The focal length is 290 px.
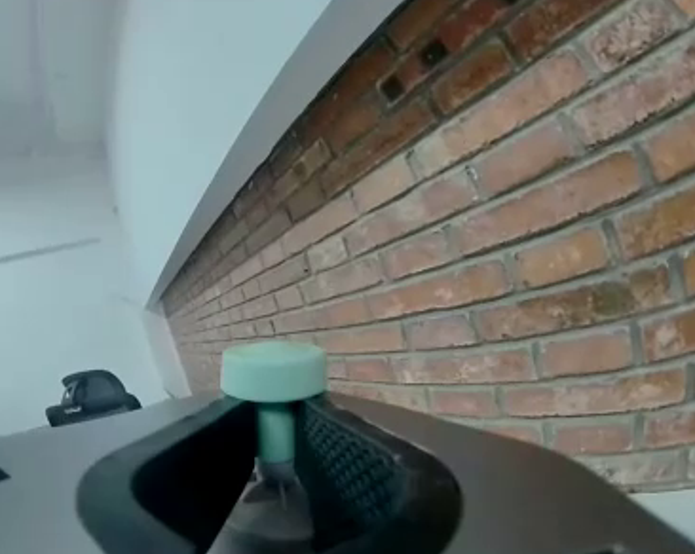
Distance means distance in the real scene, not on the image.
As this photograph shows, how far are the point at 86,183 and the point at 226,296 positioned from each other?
7.416 feet

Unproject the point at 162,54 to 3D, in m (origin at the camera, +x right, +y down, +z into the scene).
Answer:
(-0.483, -0.628, 0.549)

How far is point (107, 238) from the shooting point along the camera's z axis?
1.886m

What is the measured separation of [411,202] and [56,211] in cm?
277.9

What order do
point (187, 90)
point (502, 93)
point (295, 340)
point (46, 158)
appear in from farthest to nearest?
point (46, 158) → point (295, 340) → point (187, 90) → point (502, 93)

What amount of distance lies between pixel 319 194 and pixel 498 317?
0.356m

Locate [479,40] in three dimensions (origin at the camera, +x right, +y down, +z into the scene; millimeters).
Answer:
(172, -269, 276)

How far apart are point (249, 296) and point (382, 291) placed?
49.2 cm

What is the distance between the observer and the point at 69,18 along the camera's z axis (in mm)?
782

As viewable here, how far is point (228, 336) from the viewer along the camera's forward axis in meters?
1.045

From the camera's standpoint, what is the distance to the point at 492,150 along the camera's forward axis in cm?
31.8

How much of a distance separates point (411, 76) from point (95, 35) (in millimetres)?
2188

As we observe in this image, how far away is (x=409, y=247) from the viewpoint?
433 millimetres

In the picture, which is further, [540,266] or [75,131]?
[75,131]

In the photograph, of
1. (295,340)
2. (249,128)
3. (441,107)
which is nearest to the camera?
(441,107)

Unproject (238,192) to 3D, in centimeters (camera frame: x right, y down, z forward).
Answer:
(-29.3, -23.2, 72.1)

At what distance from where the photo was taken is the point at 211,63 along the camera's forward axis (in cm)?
40.2

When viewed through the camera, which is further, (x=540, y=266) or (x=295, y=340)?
(x=295, y=340)

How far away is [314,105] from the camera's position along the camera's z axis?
1.525ft

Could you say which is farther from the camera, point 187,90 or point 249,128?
point 187,90

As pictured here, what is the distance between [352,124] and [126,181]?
158.9 cm

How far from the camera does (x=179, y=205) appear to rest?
68.3 cm

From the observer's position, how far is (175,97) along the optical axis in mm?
544
